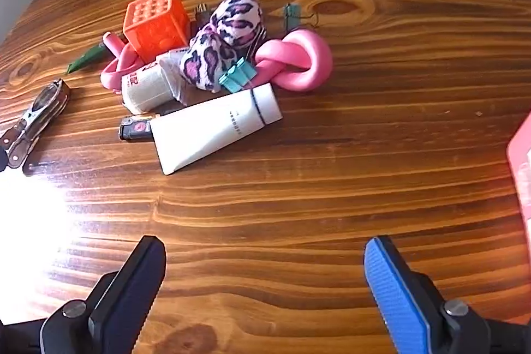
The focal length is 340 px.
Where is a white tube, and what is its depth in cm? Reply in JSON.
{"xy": [194, 132], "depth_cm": 24.2}
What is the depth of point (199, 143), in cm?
24.1
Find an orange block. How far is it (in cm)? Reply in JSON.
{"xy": [157, 22], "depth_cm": 28.4}
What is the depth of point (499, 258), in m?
0.166
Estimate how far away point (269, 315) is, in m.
0.185
